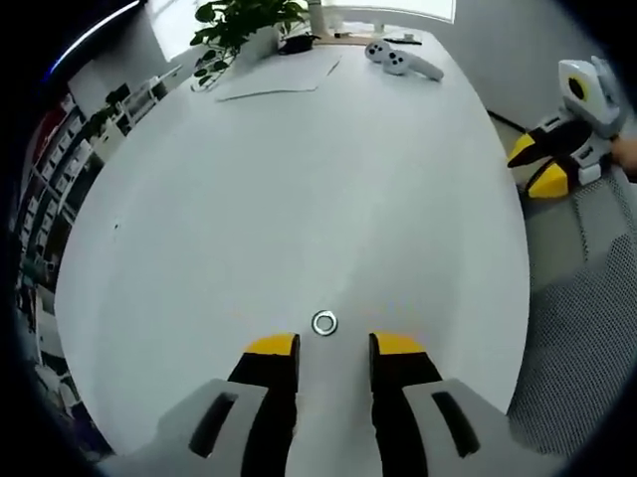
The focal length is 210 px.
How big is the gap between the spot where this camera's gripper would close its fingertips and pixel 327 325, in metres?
0.028

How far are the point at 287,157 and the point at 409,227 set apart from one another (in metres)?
0.156

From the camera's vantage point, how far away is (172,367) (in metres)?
0.138

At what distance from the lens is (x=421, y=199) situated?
0.186 m

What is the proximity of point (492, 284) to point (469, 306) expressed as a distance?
0.110ft

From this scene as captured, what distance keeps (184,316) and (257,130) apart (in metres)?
0.258

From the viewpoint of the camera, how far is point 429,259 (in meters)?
0.161

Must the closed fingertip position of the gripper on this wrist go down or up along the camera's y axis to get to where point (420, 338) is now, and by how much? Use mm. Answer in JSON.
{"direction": "down", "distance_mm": 23}

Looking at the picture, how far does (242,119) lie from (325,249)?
276 mm

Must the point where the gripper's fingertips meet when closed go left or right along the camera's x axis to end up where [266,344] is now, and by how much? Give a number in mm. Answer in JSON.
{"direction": "left", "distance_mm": 26}

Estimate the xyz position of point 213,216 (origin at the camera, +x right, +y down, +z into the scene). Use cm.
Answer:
(-12.7, -2.8, 20.4)

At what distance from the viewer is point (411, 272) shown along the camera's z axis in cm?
15.9

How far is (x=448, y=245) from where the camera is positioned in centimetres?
16.4

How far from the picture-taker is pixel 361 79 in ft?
1.023

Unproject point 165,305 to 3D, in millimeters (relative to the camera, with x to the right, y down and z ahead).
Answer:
(-175, 68, 166)

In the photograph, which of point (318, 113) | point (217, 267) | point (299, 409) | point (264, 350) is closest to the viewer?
point (264, 350)

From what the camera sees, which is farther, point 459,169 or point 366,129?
point 366,129

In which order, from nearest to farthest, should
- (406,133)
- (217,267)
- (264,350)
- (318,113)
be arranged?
(264,350)
(217,267)
(406,133)
(318,113)

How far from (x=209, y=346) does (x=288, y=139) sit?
0.249 meters

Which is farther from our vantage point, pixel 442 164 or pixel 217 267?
pixel 442 164

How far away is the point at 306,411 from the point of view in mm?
121

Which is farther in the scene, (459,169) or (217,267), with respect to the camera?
(459,169)

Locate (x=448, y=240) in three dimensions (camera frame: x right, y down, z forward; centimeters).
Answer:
(10.6, -0.1, 16.6)

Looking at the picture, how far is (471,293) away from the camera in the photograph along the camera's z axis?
0.144 metres

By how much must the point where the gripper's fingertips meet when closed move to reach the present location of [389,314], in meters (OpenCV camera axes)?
(0.048, 0.005, 0.023)

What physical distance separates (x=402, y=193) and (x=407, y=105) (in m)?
0.185

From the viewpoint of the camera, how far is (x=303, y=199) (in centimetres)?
19.9
